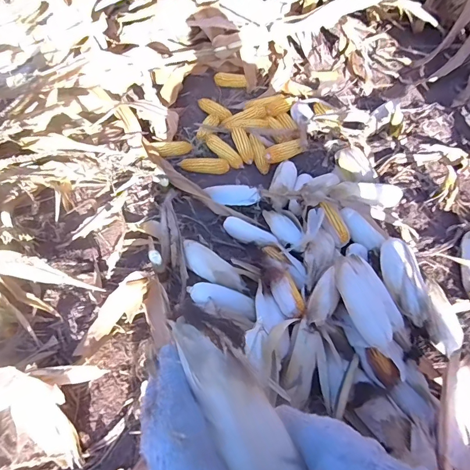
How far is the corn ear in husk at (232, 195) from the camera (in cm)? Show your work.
Opposite edges: (205, 192), (259, 192)
Actual size ≈ 17.4 cm
Size in the image = 259 - 205 = 54 px
Focal length ≈ 380 px
Distance from the camera = focal length · actual size / size in the image = 380 · 17.4 / 54 = 122.4 cm
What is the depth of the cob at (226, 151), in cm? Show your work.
Opposite edges: (206, 135), (242, 167)
Actual size ≈ 17.1 cm
Size in the image = √((242 - 206)² + (167 - 135)²) = 48 px
Distance from the camera = focal length · actual size / size in the image = 380 · 17.1 / 48 = 135.4 cm
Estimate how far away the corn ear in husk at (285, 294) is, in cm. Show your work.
Opposite edges: (274, 271), (299, 317)
Actual size ≈ 12.2 cm
Size in the image = √((299 - 274)² + (317 - 271)²) = 52 px
Distance from the camera = focal length · actual size / size in the image = 380 · 12.2 / 52 = 89.2 cm
